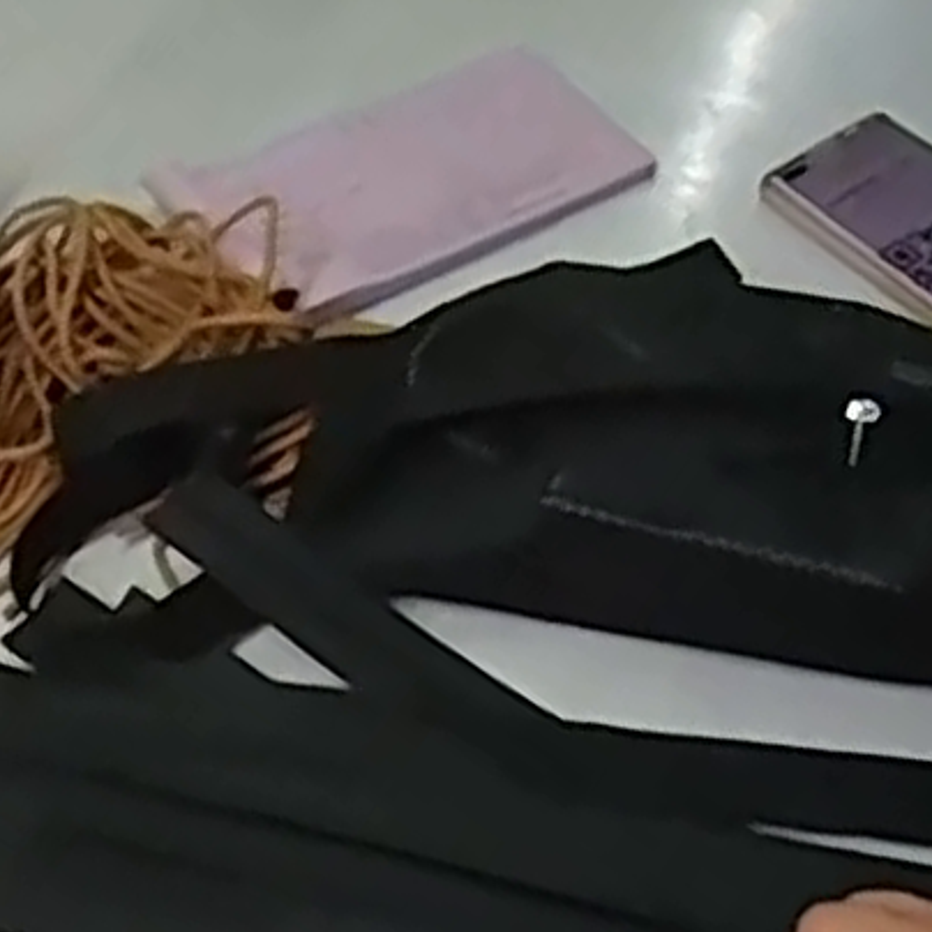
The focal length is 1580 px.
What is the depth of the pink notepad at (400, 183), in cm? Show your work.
Opposite edges: (149, 190), (652, 157)
Real size ≈ 21.6 cm
Size in pixels = √((652 − 149)² + (190 − 157)²) = 504 px
Depth = focal length × real size ÷ size in pixels = 1580 × 21.6 ÷ 504 = 67.7 cm
